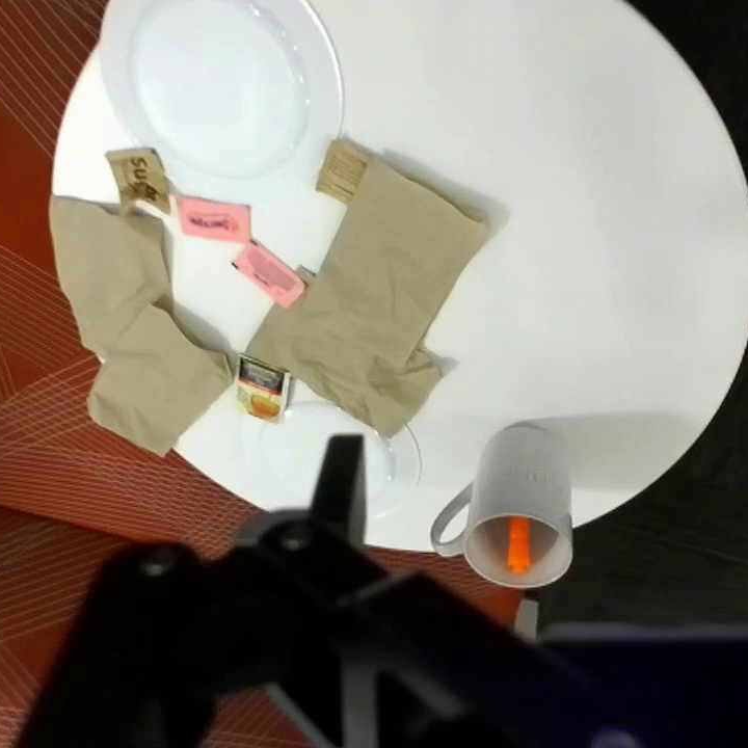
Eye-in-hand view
Can the hand, opened 0.07 m, get around the tea packet? Write 1 for yes and 0 for no.
1
Tell me the distance between the smaller plate at [406, 469] and the orange-red marker at [518, 544]. Answer in m.
0.147 m
